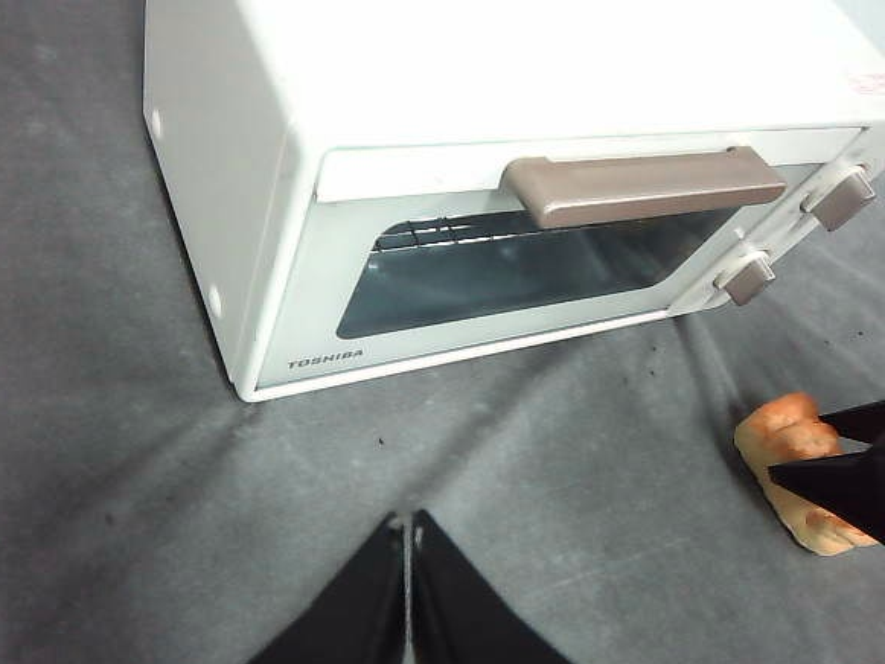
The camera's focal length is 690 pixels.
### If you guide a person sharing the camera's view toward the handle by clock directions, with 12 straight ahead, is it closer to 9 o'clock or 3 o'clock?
3 o'clock

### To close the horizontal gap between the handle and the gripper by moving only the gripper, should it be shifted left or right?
Right

